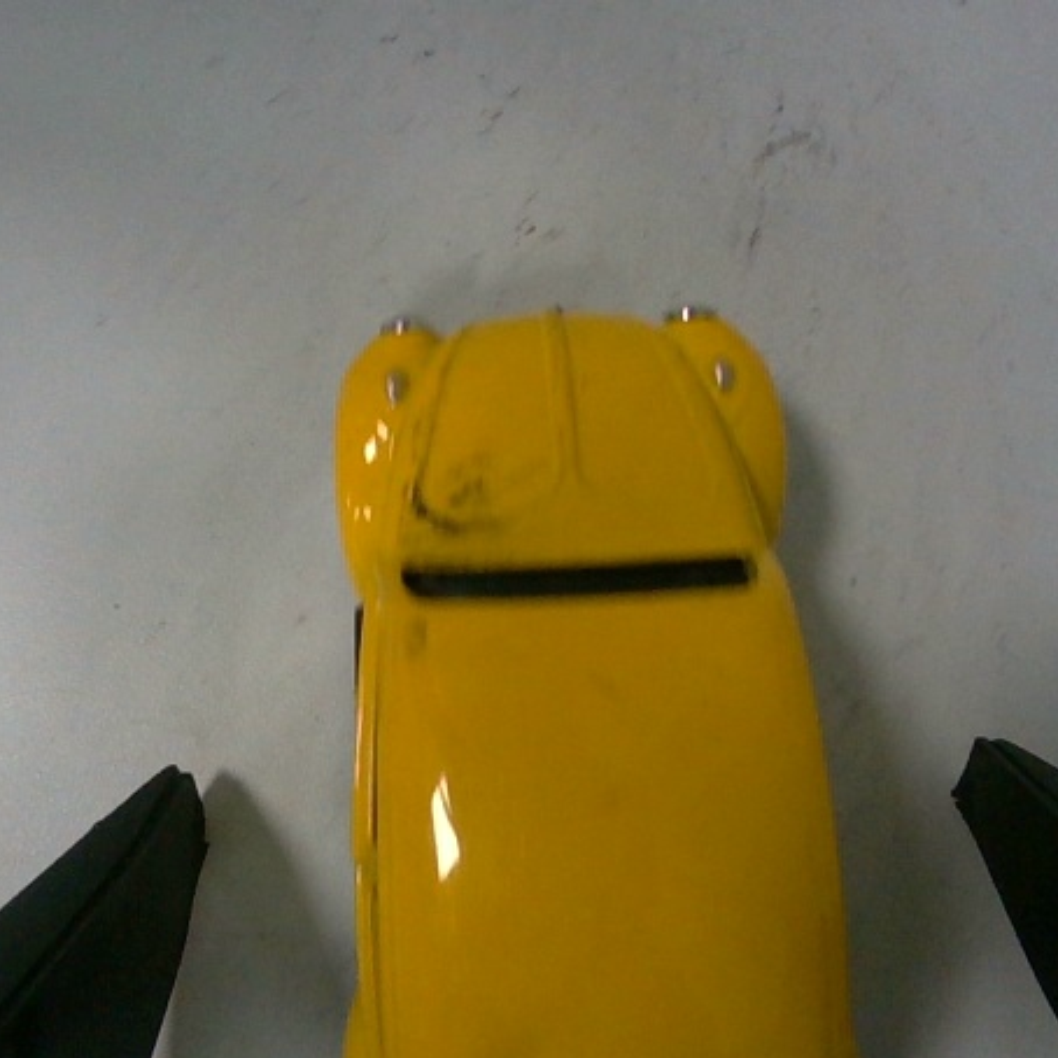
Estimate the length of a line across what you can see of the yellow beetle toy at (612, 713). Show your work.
Physical size ≈ 4.1 cm
Edges: (357, 716), (816, 712)
Size in pixels = √((816 − 357)² + (716 − 712)²) = 459 px
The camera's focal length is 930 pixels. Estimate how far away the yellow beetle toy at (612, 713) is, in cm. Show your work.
Depth = focal length × physical size ÷ size in pixels = 930 × 4.1 ÷ 459 = 8.3 cm
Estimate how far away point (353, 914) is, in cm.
9.9
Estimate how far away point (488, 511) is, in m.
0.086
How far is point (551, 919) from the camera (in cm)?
7.4
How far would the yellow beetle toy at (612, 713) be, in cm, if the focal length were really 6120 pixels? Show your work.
Depth = focal length × physical size ÷ size in pixels = 6120 × 4.1 ÷ 459 = 54.7 cm
